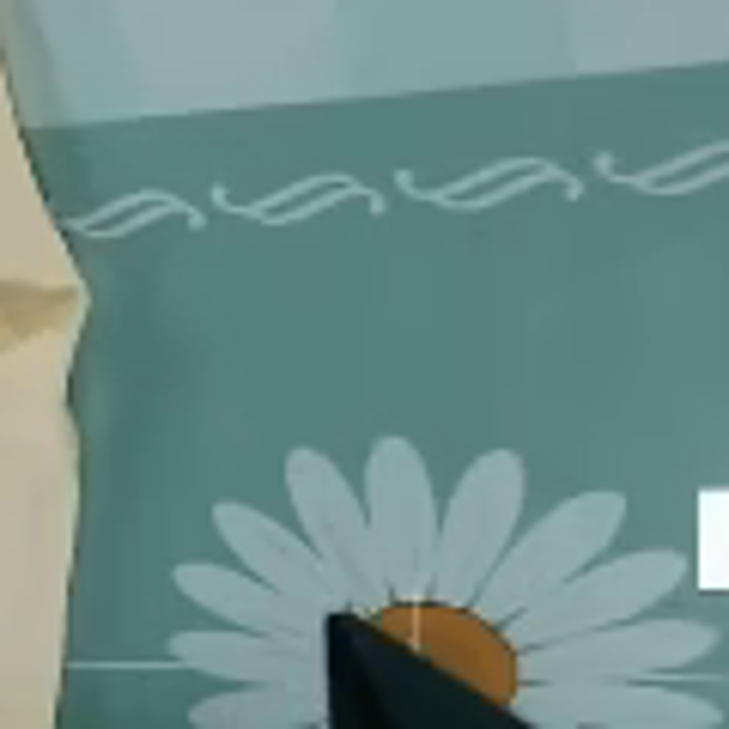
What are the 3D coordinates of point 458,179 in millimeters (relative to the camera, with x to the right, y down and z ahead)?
(18, -35, 272)

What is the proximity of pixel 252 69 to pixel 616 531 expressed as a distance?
12.2 centimetres

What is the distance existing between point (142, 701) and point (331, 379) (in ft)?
0.339

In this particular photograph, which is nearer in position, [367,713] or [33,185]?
[367,713]

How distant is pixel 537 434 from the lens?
29.3cm

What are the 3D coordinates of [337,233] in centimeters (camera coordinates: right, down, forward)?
(-0.6, -2.6, 28.0)

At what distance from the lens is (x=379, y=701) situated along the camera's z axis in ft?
0.548

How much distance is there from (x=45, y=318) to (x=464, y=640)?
118 mm

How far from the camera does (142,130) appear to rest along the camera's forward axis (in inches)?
10.79

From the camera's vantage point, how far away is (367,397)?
294mm

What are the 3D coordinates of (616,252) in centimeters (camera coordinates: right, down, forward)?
(4.7, -2.1, 27.5)

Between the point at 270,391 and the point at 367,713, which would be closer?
the point at 367,713

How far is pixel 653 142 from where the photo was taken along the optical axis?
26.6 cm

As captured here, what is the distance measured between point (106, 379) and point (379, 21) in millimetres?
97

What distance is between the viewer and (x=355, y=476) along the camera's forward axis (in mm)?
302

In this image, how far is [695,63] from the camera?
26.0 cm

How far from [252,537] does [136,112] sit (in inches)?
3.91

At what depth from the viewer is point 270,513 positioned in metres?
0.309

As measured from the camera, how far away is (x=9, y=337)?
11.70 inches

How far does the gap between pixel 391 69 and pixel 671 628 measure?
0.443 ft
